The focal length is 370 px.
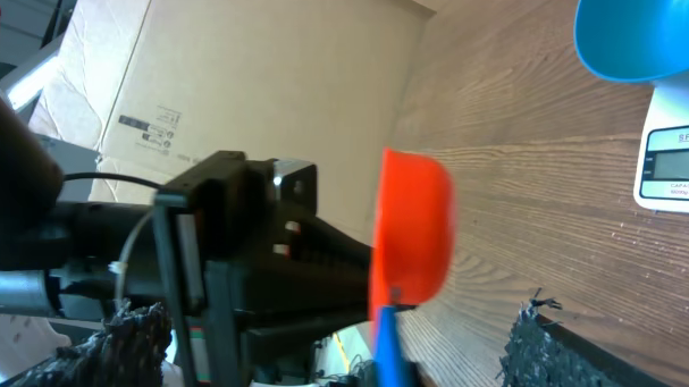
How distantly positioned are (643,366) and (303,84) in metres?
0.850

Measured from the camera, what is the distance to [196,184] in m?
0.133

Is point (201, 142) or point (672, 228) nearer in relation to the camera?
point (672, 228)

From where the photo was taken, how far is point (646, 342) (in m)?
0.277

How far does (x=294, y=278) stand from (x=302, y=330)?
23 mm

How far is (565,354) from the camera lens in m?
0.073

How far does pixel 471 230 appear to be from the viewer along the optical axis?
52.8cm

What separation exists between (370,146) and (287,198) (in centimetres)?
81.4

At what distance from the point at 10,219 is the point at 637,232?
0.407m

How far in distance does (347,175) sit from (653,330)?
30.35 inches

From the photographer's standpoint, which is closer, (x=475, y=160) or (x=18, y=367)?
(x=18, y=367)

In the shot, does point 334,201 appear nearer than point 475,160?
No

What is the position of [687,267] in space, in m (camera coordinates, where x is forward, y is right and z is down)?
(0.266, 0.248, 0.053)

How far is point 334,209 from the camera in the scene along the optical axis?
0.996m

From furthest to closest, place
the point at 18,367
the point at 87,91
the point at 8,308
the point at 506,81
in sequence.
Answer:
the point at 87,91
the point at 506,81
the point at 18,367
the point at 8,308

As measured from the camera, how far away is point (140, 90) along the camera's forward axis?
0.858 metres

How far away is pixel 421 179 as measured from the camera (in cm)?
13.3

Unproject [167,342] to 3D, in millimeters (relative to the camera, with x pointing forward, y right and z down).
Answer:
(94, -45, 38)

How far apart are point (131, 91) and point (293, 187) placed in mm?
830

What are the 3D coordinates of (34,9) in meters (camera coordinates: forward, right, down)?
(3.174, -2.702, -1.604)

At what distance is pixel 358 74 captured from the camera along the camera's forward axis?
3.185 ft

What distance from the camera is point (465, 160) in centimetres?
59.5

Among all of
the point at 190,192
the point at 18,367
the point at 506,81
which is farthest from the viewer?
the point at 506,81
